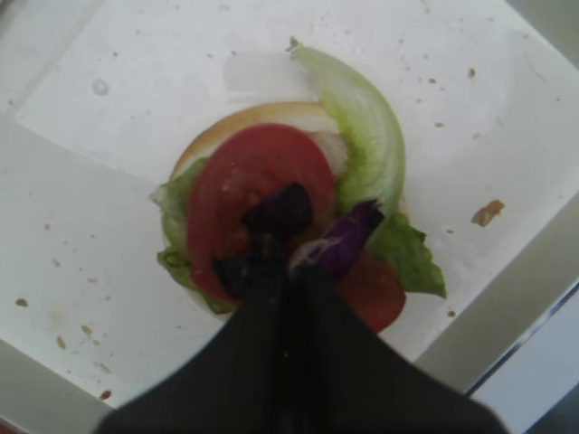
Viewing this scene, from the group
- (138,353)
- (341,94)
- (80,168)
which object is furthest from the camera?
(138,353)

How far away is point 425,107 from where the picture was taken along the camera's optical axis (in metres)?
0.17

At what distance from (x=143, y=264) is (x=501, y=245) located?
5.82 inches

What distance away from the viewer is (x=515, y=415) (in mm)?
207

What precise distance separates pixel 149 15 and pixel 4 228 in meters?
0.10

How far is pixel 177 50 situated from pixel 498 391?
200mm

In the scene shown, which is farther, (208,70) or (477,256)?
(477,256)

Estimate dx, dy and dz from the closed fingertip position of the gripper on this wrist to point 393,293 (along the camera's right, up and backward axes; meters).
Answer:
(0.035, -0.006, -0.033)

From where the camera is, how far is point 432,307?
191 millimetres

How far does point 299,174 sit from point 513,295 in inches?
4.03

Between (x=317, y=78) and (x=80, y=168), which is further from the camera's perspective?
(x=80, y=168)

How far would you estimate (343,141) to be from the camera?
0.15 meters

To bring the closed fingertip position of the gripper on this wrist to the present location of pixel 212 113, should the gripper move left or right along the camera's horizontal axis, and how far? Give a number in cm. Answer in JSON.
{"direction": "left", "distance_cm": 3.1}

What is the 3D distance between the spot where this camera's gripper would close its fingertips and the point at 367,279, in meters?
0.04

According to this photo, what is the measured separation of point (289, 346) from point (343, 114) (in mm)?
78

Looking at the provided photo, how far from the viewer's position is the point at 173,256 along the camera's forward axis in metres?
0.16

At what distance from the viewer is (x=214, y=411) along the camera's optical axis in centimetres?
5.7

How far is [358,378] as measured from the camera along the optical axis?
0.07m

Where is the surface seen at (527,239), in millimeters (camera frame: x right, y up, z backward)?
(97, -18, -183)

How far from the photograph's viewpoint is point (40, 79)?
0.16 metres

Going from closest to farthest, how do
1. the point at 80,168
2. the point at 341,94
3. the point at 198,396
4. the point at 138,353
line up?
the point at 198,396
the point at 341,94
the point at 80,168
the point at 138,353

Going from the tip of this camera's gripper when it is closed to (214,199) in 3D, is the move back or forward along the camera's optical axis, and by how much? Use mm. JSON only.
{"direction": "forward", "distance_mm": 25}

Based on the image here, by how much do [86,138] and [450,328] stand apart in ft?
0.55

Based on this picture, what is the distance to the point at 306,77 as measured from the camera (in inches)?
6.50

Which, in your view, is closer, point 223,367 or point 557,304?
point 223,367

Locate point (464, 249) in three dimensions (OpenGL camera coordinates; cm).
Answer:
(7.2, -2.2, -18.4)

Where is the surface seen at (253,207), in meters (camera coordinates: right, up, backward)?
(-0.012, -0.004, -0.146)
